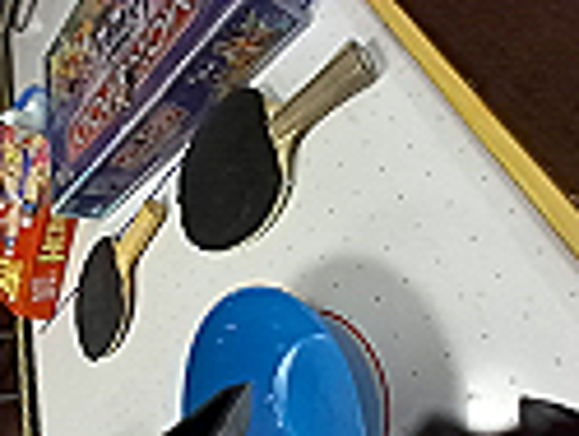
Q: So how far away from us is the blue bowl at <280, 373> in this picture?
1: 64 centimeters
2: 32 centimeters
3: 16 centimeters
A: 2
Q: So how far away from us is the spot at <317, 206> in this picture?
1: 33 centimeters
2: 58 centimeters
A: 1
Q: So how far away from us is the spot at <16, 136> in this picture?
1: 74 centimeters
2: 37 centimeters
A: 1
